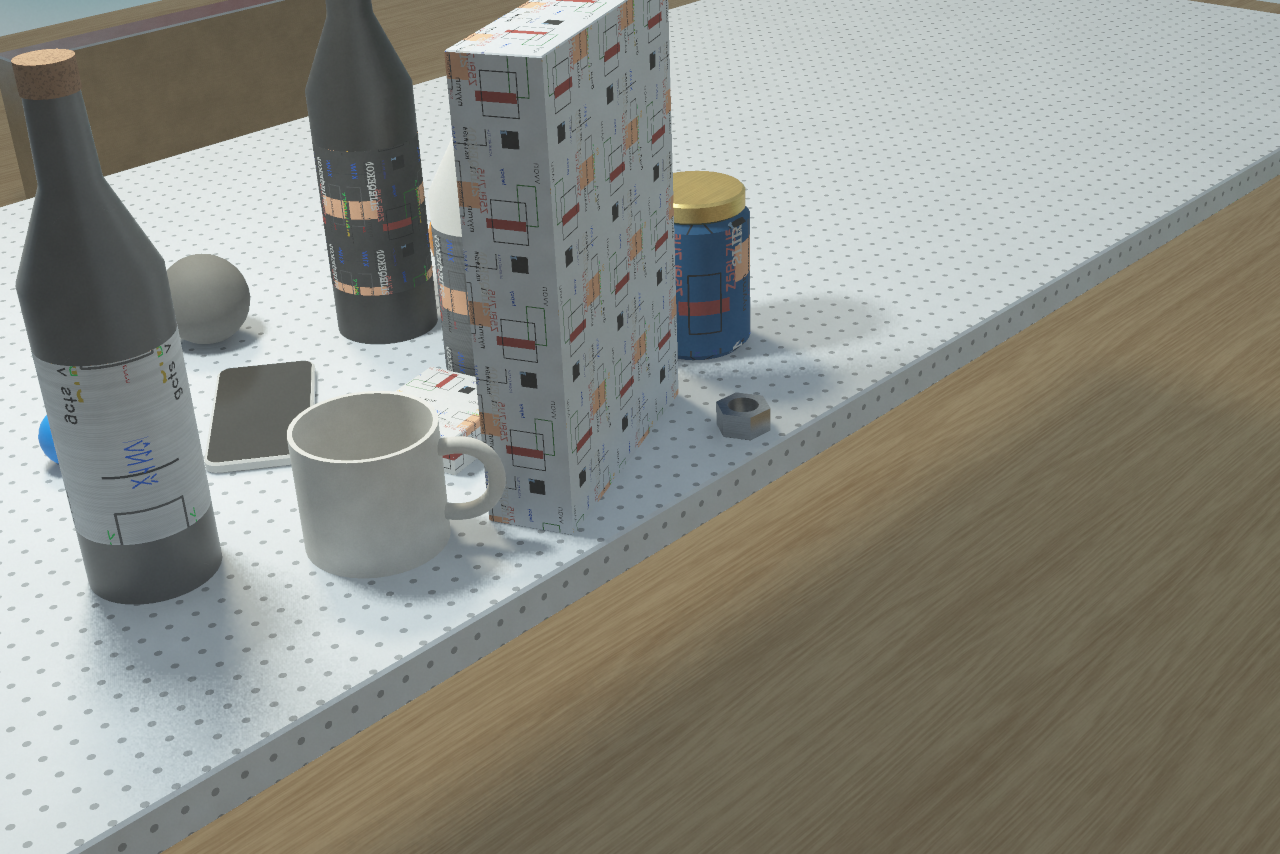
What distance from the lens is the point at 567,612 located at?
2.23m

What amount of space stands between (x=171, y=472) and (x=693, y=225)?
1.319ft

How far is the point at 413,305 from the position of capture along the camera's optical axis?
116.3cm

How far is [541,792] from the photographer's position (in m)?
1.91

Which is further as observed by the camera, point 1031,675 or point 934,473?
point 934,473

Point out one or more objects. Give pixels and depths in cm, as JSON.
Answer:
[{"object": "phone", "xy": [257, 415], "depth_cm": 105.7}, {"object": "jar", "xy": [711, 264], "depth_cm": 108.5}]

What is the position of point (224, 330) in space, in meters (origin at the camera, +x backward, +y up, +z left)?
(-1.156, 0.071, 0.308)

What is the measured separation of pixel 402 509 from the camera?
34.65 inches

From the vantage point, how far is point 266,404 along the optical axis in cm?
107.1

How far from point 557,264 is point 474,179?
0.207 ft

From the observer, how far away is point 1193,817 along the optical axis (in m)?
1.83

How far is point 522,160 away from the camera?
2.688ft

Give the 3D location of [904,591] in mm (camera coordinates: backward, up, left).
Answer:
(-2251, -237, -381)

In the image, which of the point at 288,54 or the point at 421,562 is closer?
the point at 421,562

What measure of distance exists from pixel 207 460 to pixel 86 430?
0.18 m

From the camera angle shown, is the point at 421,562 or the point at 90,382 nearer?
the point at 90,382

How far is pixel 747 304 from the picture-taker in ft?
3.69

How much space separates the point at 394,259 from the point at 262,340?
128mm
